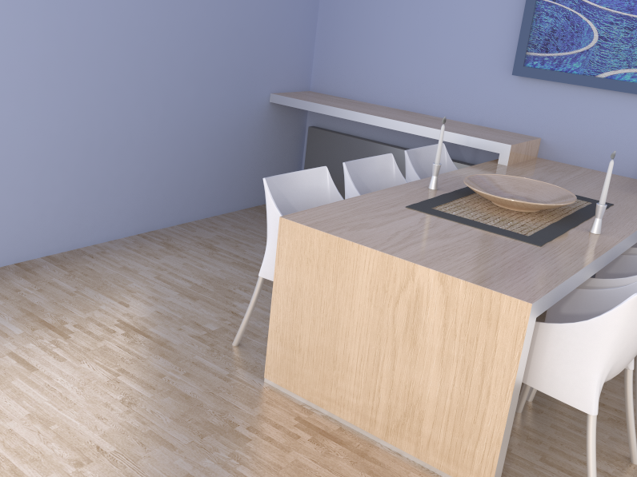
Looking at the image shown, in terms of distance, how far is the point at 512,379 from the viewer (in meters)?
2.25

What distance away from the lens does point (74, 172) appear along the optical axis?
392cm

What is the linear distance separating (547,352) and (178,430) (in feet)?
4.28

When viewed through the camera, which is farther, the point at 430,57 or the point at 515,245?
the point at 430,57

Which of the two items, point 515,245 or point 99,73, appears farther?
point 99,73

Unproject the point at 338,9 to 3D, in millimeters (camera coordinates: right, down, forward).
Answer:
(147, -1663, 5105)

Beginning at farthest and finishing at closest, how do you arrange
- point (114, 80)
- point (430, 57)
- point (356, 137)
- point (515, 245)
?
point (356, 137)
point (430, 57)
point (114, 80)
point (515, 245)

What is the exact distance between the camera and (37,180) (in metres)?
3.75

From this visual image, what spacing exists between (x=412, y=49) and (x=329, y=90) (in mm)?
757

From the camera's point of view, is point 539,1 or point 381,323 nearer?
point 381,323

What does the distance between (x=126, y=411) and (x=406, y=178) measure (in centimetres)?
197

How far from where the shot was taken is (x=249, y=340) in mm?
3262

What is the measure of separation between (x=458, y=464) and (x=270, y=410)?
73 centimetres

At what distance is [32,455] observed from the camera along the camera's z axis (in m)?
2.34

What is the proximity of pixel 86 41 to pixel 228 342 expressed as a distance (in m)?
1.82

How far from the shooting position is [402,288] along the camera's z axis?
95.7 inches

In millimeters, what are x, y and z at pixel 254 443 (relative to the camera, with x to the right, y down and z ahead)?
(-227, 729, 2540)

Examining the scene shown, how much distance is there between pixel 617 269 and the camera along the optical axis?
3.17 m

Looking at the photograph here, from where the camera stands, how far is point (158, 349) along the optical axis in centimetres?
309

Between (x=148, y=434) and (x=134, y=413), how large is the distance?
0.14m

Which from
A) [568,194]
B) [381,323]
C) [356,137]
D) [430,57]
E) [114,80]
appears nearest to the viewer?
[381,323]

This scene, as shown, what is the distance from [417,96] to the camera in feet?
16.0

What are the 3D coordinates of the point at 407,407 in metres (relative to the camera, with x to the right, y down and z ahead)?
(0.31, 0.59, 2.52)
